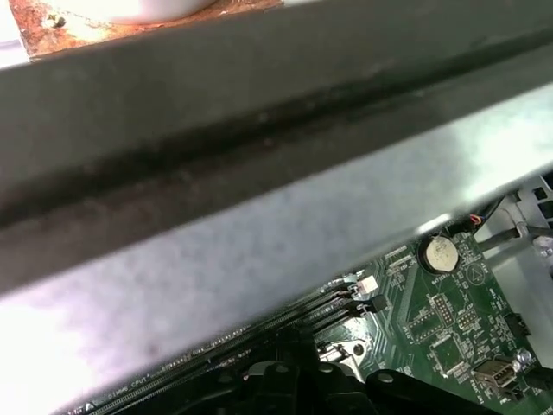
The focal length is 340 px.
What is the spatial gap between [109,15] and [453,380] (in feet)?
0.901

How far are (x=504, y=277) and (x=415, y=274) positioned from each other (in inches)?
2.97

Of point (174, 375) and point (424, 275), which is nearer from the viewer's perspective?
point (174, 375)

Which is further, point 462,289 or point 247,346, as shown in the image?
point 462,289

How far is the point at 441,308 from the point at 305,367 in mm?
112

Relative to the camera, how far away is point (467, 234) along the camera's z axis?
20.1 centimetres

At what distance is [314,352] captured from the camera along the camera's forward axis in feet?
0.405

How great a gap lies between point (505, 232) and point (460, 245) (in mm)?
53

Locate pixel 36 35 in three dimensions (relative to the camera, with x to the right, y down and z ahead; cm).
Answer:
(-13.0, -9.6, 18.6)

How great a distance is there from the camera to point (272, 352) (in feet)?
0.526

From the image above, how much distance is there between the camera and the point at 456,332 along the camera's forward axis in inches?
7.25

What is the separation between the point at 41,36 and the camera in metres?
0.186

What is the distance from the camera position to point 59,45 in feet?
0.616

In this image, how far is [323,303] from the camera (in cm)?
17.1

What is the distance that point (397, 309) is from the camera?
18.0cm

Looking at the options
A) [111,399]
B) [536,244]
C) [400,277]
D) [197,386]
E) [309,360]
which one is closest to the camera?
[197,386]

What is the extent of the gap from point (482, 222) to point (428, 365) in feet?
0.315

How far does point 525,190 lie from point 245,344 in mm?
209

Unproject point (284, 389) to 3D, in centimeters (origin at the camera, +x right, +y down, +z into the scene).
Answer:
(0.3, 4.5, 8.7)

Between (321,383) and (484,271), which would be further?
(484,271)

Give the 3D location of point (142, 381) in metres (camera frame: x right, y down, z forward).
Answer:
(-0.057, 0.073, 0.146)

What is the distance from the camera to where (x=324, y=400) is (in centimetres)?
8.6

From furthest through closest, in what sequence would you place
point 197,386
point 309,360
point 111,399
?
point 111,399 → point 309,360 → point 197,386
